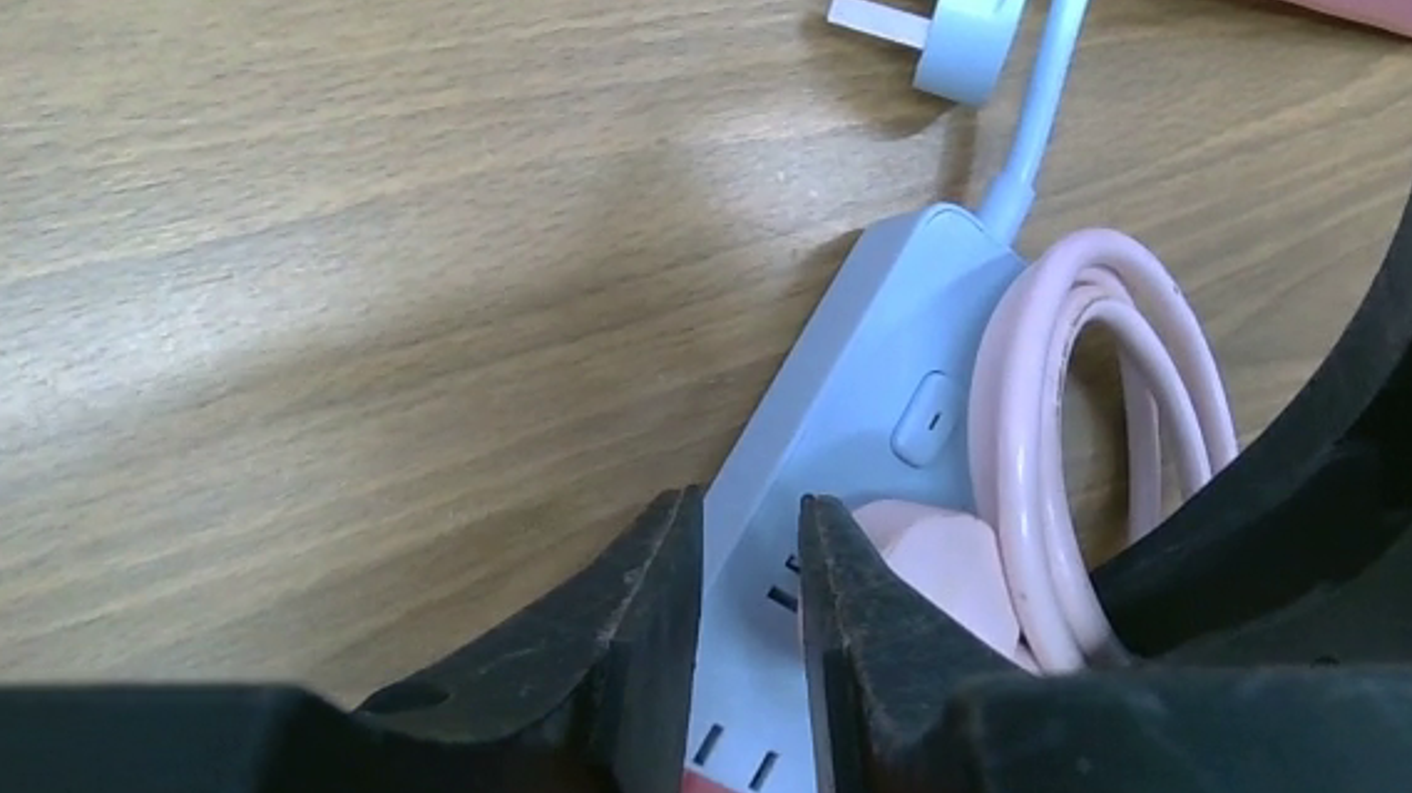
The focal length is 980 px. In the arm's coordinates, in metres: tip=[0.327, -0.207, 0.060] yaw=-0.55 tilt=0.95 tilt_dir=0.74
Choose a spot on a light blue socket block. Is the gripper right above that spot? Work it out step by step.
Light blue socket block: pixel (913, 297)
Where the gripper would land: (693, 492)
Offset right in the picture ~ 0.038 m
Offset up in the picture ~ 0.036 m
Picture right, in the arm's axes = (cos(yaw), sin(yaw)) = (cos(-0.55), sin(-0.55)) = (0.853, -0.523)
Picture up, in the arm's axes = (-sin(yaw), cos(yaw)) = (0.523, 0.853)
Move = offset right * picture right + offset up * picture up = 0.038 * (0.853, -0.523) + 0.036 * (0.523, 0.853) = (0.051, 0.011) m
Target = tip + move = (0.327, -0.207) + (0.051, 0.011) = (0.378, -0.196) m
Length of the move = sqrt(0.051**2 + 0.011**2) = 0.052 m
Lined up (within 0.02 m)? 0.052 >= 0.02, so no
